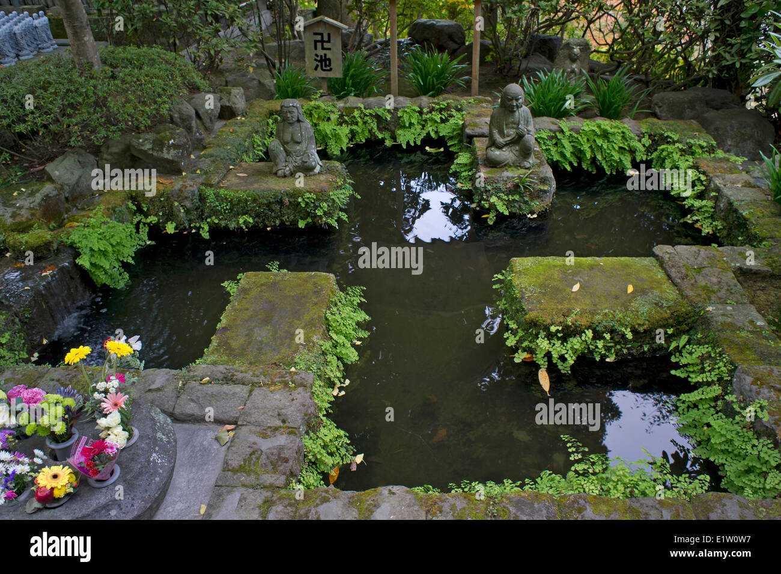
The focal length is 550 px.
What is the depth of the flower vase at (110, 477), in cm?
353.3
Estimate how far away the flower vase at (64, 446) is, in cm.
354.7
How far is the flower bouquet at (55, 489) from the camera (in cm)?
329.7
